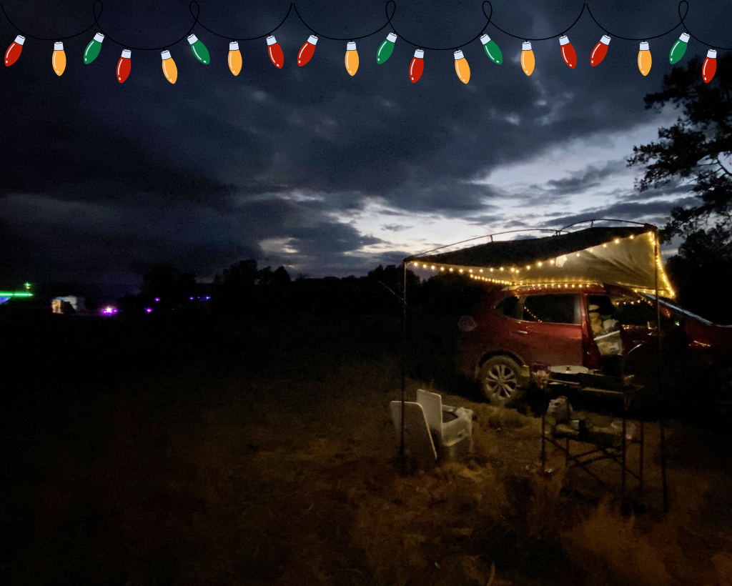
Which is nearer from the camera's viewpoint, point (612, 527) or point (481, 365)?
point (612, 527)

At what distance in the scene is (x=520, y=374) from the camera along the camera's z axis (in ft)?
19.8

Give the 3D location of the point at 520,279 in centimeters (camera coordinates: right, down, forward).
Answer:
(221, -20, 645)

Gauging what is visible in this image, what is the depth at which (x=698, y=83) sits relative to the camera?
11.3 m

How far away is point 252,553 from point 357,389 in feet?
16.0

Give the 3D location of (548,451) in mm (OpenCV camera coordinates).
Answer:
(1893, 1641, 4688)

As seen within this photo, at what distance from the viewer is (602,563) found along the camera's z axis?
8.93 feet

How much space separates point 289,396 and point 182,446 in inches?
101

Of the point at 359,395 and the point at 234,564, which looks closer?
the point at 234,564

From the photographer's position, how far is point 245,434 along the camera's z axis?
539 centimetres

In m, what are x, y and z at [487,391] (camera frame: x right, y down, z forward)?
(1.74, 1.42, 6.46)

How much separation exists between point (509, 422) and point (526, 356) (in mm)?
1026

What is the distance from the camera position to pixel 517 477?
13.1 feet

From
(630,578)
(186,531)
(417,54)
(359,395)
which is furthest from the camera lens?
(359,395)

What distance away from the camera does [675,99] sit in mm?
11641

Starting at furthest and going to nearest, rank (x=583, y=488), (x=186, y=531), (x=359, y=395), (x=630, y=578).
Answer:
(x=359, y=395)
(x=583, y=488)
(x=186, y=531)
(x=630, y=578)

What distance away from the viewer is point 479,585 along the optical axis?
2.57 m

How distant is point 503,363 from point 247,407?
3738mm

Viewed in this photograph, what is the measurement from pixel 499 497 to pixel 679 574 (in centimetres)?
124

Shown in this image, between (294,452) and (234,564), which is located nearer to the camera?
(234,564)

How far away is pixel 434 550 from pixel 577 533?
0.96m

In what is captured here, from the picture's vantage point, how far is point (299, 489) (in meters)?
3.88

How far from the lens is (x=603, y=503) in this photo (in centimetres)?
324
